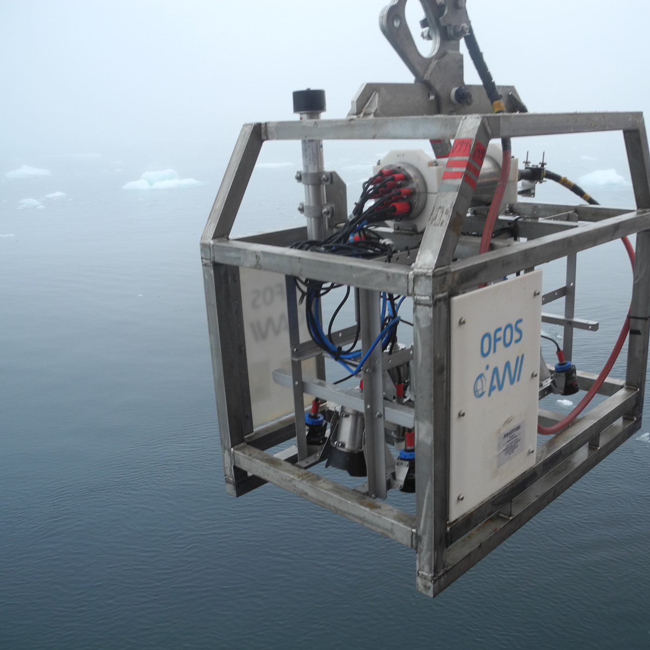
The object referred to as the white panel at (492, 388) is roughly two feet long.
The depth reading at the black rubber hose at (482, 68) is twelve feet.
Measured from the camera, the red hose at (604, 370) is thirteen feet away.
